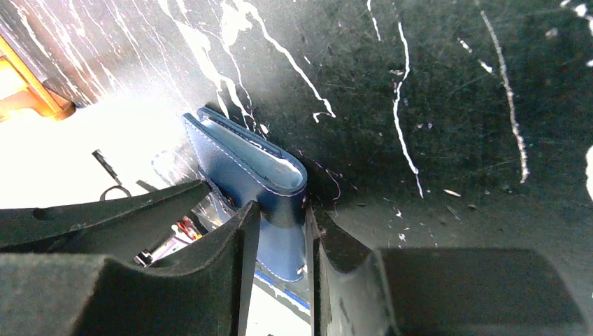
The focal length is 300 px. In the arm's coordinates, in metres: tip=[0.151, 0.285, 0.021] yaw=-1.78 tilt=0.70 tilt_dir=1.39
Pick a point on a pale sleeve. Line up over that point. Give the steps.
Pale sleeve: pixel (281, 170)
Going straight down, the gripper lands at: (281, 207)
Error right in the picture ≈ -0.002 m
Error up in the picture ≈ 0.024 m
Picture right, in the arm's axes = (cos(yaw), sin(yaw)) = (cos(-1.78), sin(-1.78)) = (-0.208, -0.978)
Picture up, in the arm's axes = (-sin(yaw), cos(yaw)) = (0.978, -0.208)
Move = error right * picture right + error up * picture up = -0.002 * (-0.208, -0.978) + 0.024 * (0.978, -0.208) = (0.024, -0.003) m
Target = tip + move = (0.151, 0.285) + (0.024, -0.003) = (0.175, 0.282) m
Length of the move = sqrt(0.024^2 + (-0.003)^2) = 0.024 m
Lined up to begin with (within 0.02 m)? 0.024 >= 0.02, so no
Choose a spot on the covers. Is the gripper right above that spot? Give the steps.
Covers: pixel (231, 161)
Going straight down, the gripper lands at: (281, 207)
Error right in the picture ≈ -0.025 m
Error up in the picture ≈ 0.020 m
Picture right, in the arm's axes = (cos(yaw), sin(yaw)) = (cos(-1.78), sin(-1.78)) = (-0.208, -0.978)
Picture up, in the arm's axes = (-sin(yaw), cos(yaw)) = (0.978, -0.208)
Move = error right * picture right + error up * picture up = -0.025 * (-0.208, -0.978) + 0.020 * (0.978, -0.208) = (0.025, 0.020) m
Target = tip + move = (0.151, 0.285) + (0.025, 0.020) = (0.176, 0.305) m
Length of the move = sqrt(0.025^2 + 0.020^2) = 0.032 m
Lined up (within 0.02 m)? 0.032 >= 0.02, so no
